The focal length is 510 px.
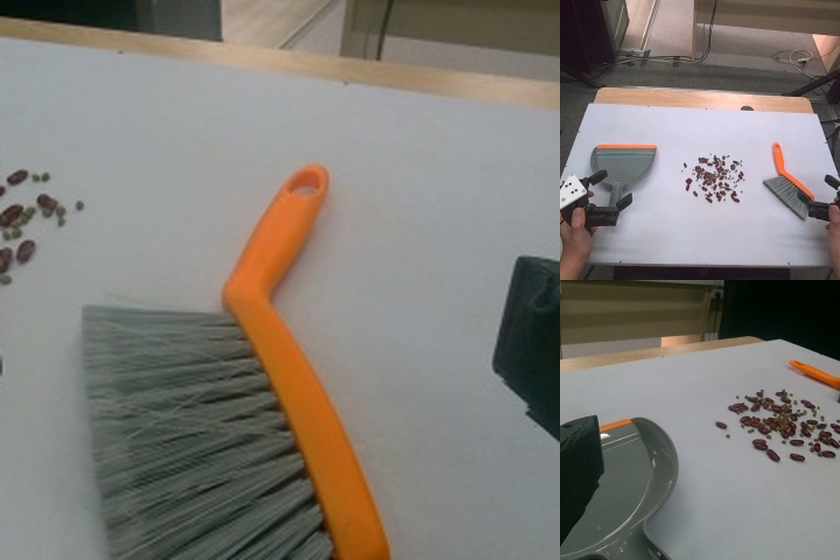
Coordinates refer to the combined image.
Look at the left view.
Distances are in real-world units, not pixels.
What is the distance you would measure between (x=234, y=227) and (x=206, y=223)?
0.01 meters

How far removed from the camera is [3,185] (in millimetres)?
284

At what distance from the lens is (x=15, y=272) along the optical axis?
0.23 m

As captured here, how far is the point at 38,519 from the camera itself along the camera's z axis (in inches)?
5.95

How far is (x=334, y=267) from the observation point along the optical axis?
0.24 metres

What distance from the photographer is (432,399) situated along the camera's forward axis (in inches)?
7.67

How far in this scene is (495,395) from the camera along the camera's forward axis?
19.8 centimetres

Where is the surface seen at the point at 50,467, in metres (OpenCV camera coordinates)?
(-0.078, 0.064, 0.163)

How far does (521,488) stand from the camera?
0.17 metres

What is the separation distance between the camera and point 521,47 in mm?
1369

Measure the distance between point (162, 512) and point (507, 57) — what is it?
60.09 inches

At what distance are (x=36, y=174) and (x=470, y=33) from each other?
138.0 cm

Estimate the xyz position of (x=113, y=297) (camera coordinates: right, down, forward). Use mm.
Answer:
(-76, 8, 222)

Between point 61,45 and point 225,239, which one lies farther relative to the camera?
point 61,45

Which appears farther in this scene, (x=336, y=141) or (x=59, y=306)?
(x=336, y=141)

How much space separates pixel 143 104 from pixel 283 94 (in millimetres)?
104

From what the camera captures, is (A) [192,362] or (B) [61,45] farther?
(B) [61,45]
